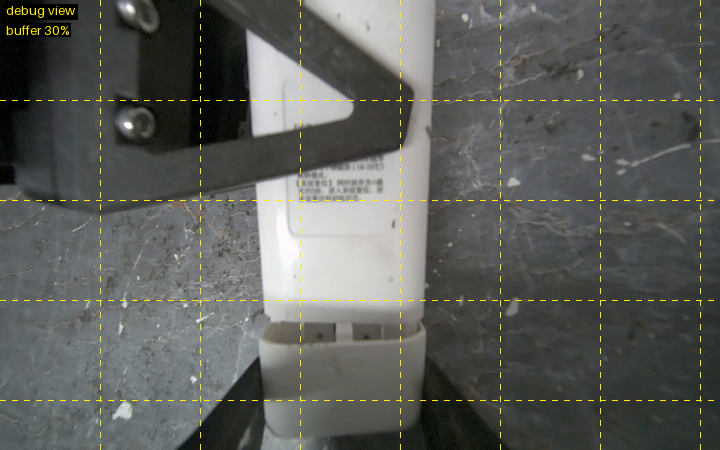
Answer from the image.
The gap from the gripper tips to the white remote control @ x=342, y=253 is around 46 millimetres.
